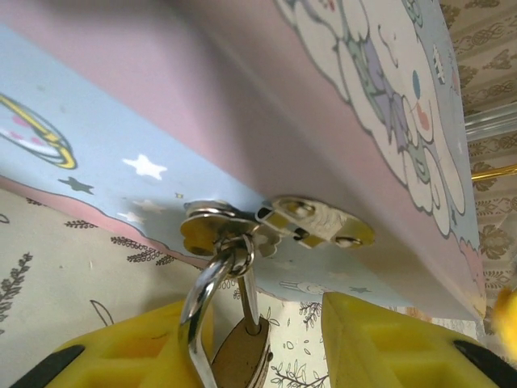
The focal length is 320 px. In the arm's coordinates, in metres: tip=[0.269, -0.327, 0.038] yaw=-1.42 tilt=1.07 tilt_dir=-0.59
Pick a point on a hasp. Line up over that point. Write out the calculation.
Hasp: pixel (275, 227)
Where the gripper would land: (257, 309)
Gap right in the picture: about -0.023 m (measured parallel to the ground, though from here the point appears right of the landing spot)
Gap up in the picture: about 0.020 m
Picture right, in the arm's axes = (cos(yaw), sin(yaw)) = (cos(-1.42), sin(-1.42)) = (0.150, -0.989)
Picture up, in the arm's axes = (-sin(yaw), cos(yaw)) = (0.989, 0.150)
Move = gap right * picture right + gap up * picture up = -0.023 * (0.150, -0.989) + 0.020 * (0.989, 0.150) = (0.016, 0.026) m
Target = tip + move = (0.269, -0.327) + (0.016, 0.026) = (0.285, -0.301) m
Length of the move = sqrt(0.016^2 + 0.026^2) = 0.031 m
Lined up already (within 0.02 m)? 0.031 >= 0.02, so no
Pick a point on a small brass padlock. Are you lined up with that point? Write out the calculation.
Small brass padlock: pixel (241, 356)
Where the gripper would land: (257, 309)
Gap right in the picture: about -0.002 m
Gap up in the picture: about -0.014 m
Picture right, in the arm's axes = (cos(yaw), sin(yaw)) = (cos(-1.42), sin(-1.42)) = (0.150, -0.989)
Picture up, in the arm's axes = (-sin(yaw), cos(yaw)) = (0.989, 0.150)
Move = gap right * picture right + gap up * picture up = -0.002 * (0.150, -0.989) + (-0.014) * (0.989, 0.150) = (-0.014, 0.000) m
Target = tip + move = (0.269, -0.327) + (-0.014, 0.000) = (0.255, -0.327) m
Length of the move = sqrt((-0.014)^2 + 0.000^2) = 0.014 m
Lined up (within 0.02 m)? 0.014 < 0.02, so yes
